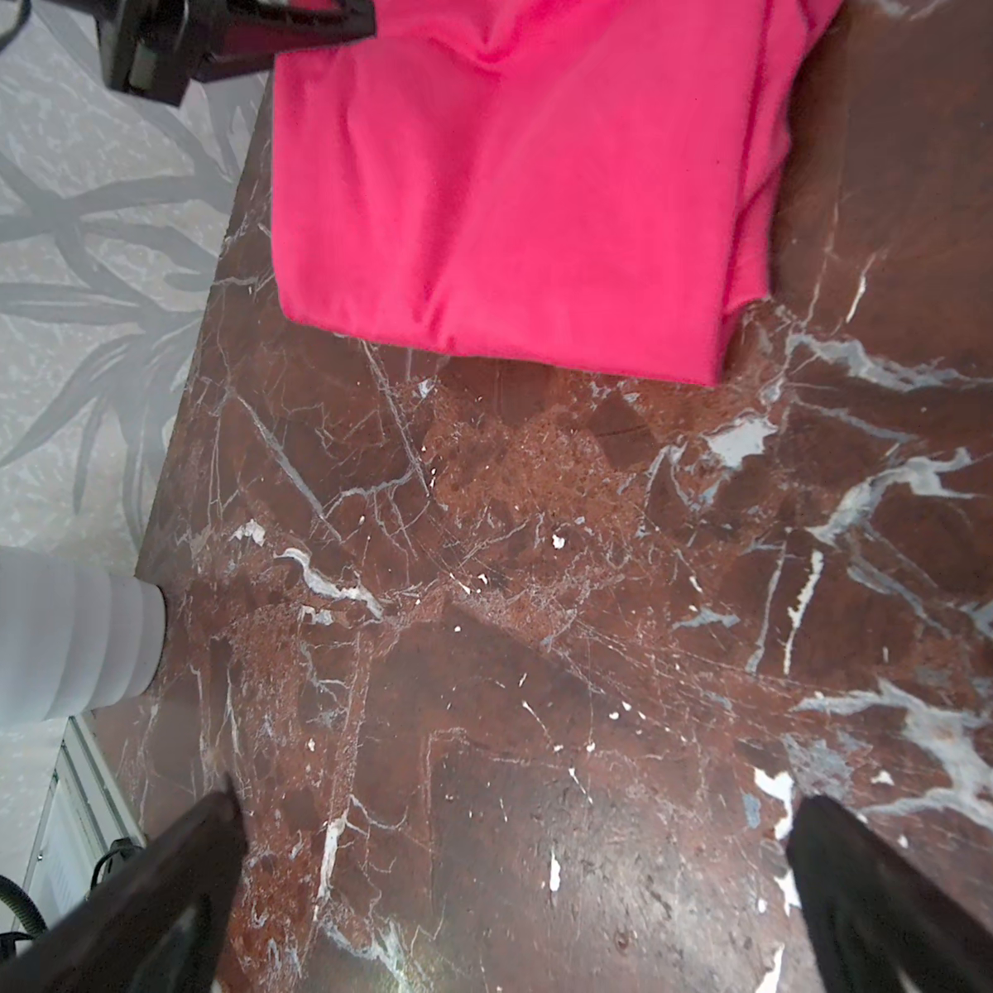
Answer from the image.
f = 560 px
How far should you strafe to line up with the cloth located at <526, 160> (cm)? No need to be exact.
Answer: right by 1 centimeter
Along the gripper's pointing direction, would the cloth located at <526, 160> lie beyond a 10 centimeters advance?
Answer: yes
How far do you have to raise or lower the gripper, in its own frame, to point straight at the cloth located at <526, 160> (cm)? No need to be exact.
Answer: up by 10 centimeters
